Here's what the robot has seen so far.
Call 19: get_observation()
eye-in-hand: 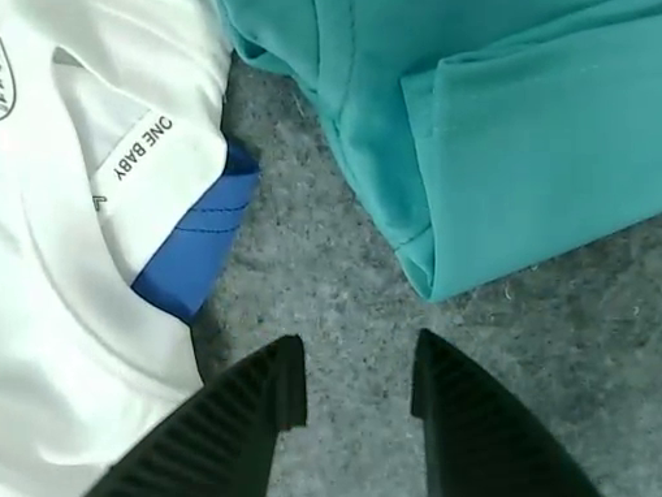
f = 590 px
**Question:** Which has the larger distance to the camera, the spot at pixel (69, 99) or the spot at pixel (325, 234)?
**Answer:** The spot at pixel (325, 234)

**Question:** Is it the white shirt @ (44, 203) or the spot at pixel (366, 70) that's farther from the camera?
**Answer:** The white shirt @ (44, 203)

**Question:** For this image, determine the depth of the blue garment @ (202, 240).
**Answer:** Around 0.172 m

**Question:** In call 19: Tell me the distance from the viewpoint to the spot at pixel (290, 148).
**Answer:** Around 0.174 m

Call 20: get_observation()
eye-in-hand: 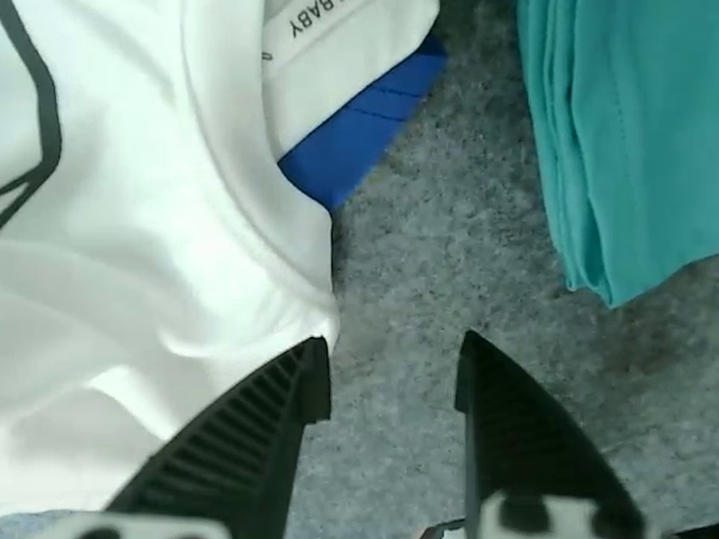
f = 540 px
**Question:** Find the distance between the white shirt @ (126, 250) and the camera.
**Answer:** Around 0.133 m

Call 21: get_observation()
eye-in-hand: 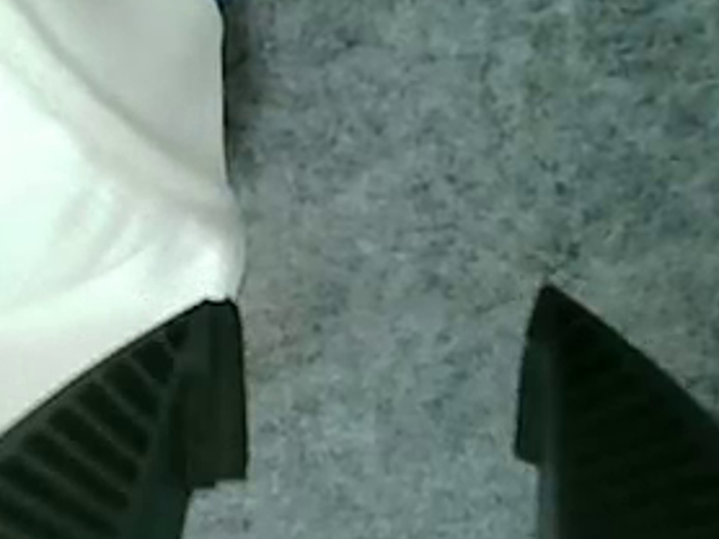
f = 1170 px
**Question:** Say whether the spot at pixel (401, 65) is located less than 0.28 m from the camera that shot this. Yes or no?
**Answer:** Yes

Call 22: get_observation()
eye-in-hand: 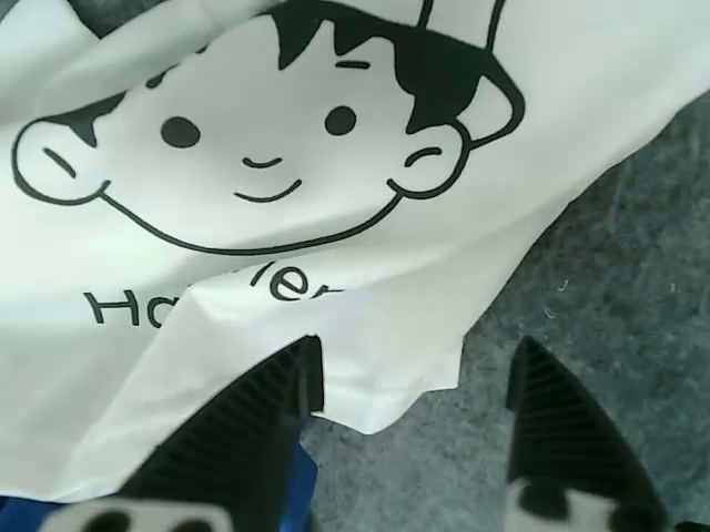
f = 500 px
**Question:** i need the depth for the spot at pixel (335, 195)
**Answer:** Around 0.161 m

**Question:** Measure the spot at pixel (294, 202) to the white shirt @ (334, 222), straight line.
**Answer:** Around 0.015 m

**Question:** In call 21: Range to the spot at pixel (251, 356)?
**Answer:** Around 0.195 m

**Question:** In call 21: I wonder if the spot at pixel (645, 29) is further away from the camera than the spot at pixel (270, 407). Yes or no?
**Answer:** No

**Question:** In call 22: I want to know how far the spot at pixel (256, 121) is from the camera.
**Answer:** Around 0.152 m

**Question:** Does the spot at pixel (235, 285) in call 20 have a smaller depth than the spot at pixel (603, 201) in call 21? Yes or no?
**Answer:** Yes

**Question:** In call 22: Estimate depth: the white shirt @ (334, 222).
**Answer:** Around 0.165 m

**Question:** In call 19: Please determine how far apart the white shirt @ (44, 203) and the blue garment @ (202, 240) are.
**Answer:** Around 0.042 m

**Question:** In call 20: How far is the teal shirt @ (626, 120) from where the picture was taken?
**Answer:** Around 0.139 m

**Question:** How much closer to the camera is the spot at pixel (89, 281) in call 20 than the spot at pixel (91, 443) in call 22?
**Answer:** 0.070 m

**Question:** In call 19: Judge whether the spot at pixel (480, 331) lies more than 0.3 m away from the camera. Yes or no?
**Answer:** No

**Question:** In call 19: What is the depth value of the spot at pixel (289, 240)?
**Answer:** Around 0.187 m

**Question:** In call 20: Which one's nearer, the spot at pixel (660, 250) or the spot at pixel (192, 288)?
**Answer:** The spot at pixel (192, 288)

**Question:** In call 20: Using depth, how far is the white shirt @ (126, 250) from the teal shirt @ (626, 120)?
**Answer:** Around 0.130 m

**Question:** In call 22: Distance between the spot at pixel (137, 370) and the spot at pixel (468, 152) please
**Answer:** Around 0.137 m

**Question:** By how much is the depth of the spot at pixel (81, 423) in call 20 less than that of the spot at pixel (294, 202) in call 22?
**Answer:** 0.022 m

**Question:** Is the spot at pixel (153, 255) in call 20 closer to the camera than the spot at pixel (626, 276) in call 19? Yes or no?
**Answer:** Yes

